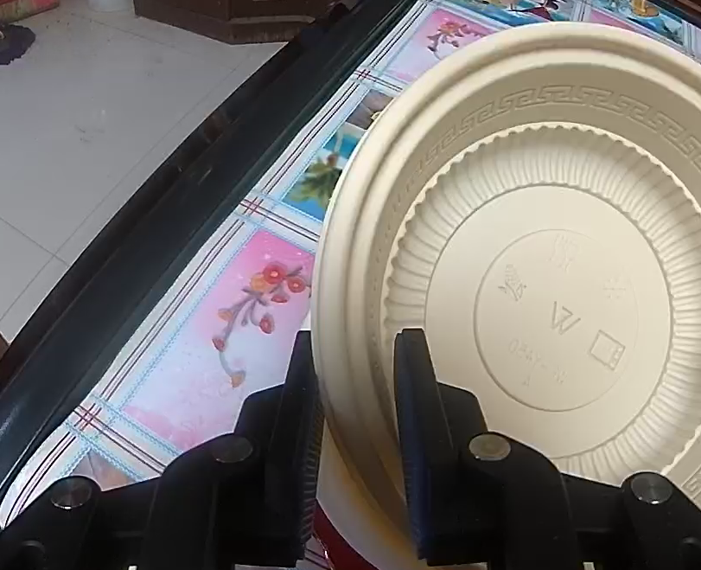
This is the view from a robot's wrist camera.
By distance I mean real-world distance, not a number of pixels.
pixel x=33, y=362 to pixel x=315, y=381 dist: 19.8 centimeters
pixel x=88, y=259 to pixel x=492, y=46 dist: 24.7 centimeters
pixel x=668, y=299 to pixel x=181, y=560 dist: 15.6 centimeters
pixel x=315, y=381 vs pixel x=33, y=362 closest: pixel x=315, y=381
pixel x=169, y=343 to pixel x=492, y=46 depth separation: 13.5 centimeters
